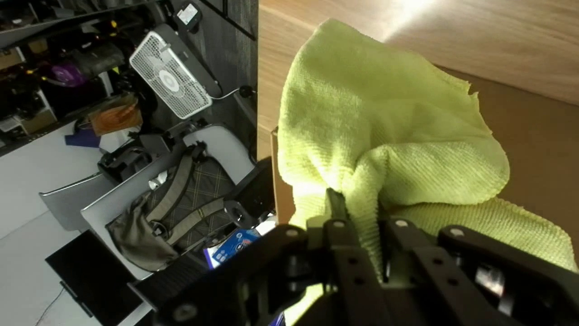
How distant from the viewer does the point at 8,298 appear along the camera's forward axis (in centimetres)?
263.1

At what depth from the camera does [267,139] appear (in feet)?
2.730

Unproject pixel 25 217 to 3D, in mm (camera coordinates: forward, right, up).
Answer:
(3056, -2446, -480)

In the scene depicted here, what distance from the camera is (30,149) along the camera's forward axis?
2.785 m

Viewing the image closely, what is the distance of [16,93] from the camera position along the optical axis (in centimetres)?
218.9

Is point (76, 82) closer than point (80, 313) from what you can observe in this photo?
Yes

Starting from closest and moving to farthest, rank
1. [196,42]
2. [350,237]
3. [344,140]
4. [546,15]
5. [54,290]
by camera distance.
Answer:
[350,237], [344,140], [546,15], [196,42], [54,290]

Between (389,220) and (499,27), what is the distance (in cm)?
40.4

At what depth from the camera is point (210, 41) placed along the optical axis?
6.178 ft

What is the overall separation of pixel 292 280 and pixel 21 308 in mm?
3424

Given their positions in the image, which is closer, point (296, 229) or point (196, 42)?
point (296, 229)

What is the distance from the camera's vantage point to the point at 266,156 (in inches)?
34.66

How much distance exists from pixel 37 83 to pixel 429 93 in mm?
2657

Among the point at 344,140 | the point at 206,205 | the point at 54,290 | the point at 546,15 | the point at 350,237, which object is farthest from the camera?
the point at 54,290

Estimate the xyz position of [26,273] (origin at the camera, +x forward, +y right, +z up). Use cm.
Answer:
(275.6, -219.1, -90.2)

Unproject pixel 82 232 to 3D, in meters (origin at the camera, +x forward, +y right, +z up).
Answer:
(2.832, -1.781, -0.572)

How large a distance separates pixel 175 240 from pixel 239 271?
5.016 feet

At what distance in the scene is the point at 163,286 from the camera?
6.728ft

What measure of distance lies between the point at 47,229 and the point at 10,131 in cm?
117.5

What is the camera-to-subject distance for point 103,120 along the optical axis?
2.510 m

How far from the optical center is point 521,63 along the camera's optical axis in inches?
16.49

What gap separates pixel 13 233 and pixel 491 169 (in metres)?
3.875

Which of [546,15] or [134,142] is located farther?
[134,142]
